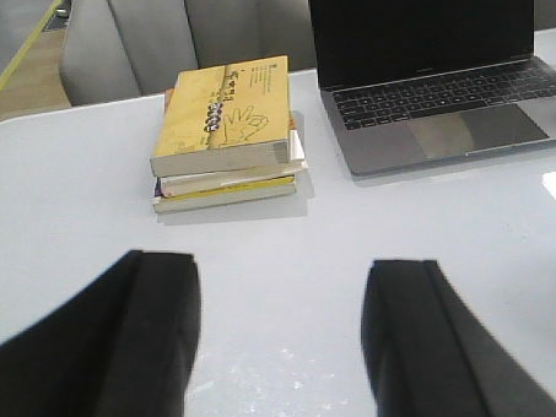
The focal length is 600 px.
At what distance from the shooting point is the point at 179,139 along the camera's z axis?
641 mm

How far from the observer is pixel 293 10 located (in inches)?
41.10

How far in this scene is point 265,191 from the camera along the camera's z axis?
2.094 feet

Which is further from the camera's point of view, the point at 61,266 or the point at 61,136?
the point at 61,136

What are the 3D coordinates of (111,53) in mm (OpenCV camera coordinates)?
(-294, -274, 1049)

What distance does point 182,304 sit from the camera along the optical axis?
99 millimetres

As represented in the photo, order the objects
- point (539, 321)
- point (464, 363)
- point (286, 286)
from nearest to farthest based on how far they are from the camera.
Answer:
point (464, 363) → point (539, 321) → point (286, 286)

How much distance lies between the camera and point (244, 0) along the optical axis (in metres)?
1.08

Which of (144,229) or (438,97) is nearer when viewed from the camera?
(144,229)

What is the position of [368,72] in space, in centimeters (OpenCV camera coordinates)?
(12.3, -18.3, 80.1)

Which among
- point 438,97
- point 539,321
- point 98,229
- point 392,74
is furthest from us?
point 392,74

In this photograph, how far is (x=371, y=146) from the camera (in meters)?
0.68

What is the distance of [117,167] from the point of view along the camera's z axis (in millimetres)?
735

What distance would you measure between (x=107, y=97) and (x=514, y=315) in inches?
31.19

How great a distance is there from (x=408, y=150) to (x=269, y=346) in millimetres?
290

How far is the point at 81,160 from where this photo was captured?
759 millimetres

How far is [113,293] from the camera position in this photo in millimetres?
97

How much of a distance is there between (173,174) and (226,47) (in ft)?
1.88

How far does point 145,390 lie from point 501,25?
821 mm

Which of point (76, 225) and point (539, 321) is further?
point (76, 225)

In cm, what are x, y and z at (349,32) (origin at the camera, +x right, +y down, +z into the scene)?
(9.3, -23.1, 77.3)

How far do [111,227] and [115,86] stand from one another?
0.49 metres
